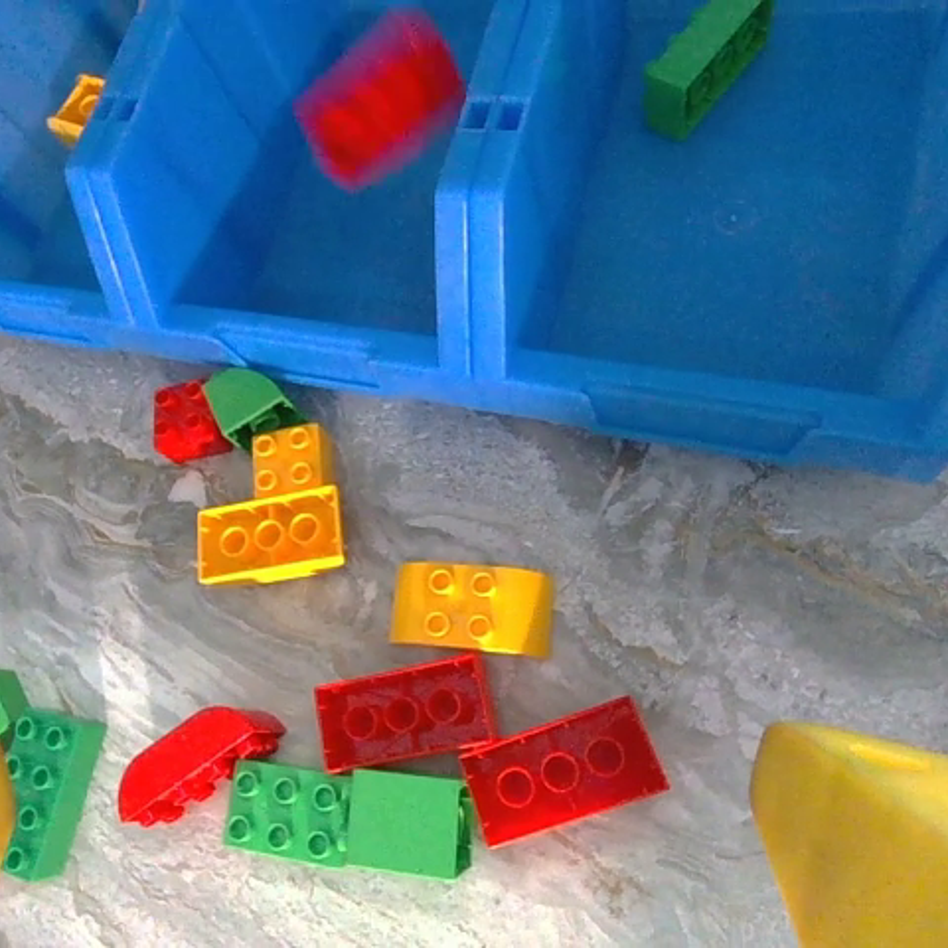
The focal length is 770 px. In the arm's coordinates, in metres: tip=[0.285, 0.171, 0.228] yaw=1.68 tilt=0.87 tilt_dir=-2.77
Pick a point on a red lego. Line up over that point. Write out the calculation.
Red lego: at (561, 771)
Spot straight below the gripper: (551, 780)
Gap right in the image ≈ 0.003 m
Gap up in the image ≈ 0.003 m
Image right, in the arm's axes = (cos(yaw), sin(yaw)) = (cos(1.68), sin(1.68)) = (-0.109, 0.994)
Image up, in the arm's axes = (-sin(yaw), cos(yaw)) = (-0.994, -0.109)
Move = gap right × image right + gap up × image up = 0.003 × (-0.109, 0.994) + 0.003 × (-0.994, -0.109) = (-0.003, 0.003) m
Target = tip + move = (0.285, 0.171) + (-0.003, 0.003) = (0.282, 0.174) m
Distance to move = √((-0.003)² + 0.003²) = 0.004 m
Already lined up (within 0.02 m)? 0.004 < 0.02, so yes
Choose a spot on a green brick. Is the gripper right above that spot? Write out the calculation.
Green brick: at (52, 755)
Spot straight below the gripper: (551, 780)
Gap right in the image ≈ -0.205 m
Gap up in the image ≈ 0.013 m
Image right, in the arm's axes = (cos(yaw), sin(yaw)) = (cos(1.68), sin(1.68)) = (-0.109, 0.994)
Image up, in the arm's axes = (-sin(yaw), cos(yaw)) = (-0.994, -0.109)
Move = gap right × image right + gap up × image up = -0.205 × (-0.109, 0.994) + 0.013 × (-0.994, -0.109) = (0.009, -0.205) m
Target = tip + move = (0.285, 0.171) + (0.009, -0.205) = (0.294, -0.034) m
Distance to move = √(0.009² + (-0.205)²) = 0.205 m
Lined up (within 0.02 m)? 0.205 ≥ 0.02, so no
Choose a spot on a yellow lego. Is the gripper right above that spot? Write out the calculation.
Yellow lego: at (447, 603)
Spot straight below the gripper: (551, 780)
Gap right in the image ≈ -0.032 m
Gap up in the image ≈ 0.063 m
Image right, in the arm's axes = (cos(yaw), sin(yaw)) = (cos(1.68), sin(1.68)) = (-0.109, 0.994)
Image up, in the arm's axes = (-sin(yaw), cos(yaw)) = (-0.994, -0.109)
Move = gap right × image right + gap up × image up = -0.032 × (-0.109, 0.994) + 0.063 × (-0.994, -0.109) = (-0.059, -0.039) m
Target = tip + move = (0.285, 0.171) + (-0.059, -0.039) = (0.226, 0.132) m
Distance to move = √((-0.059)² + (-0.039)²) = 0.071 m
Lined up (within 0.02 m)? 0.071 ≥ 0.02, so no
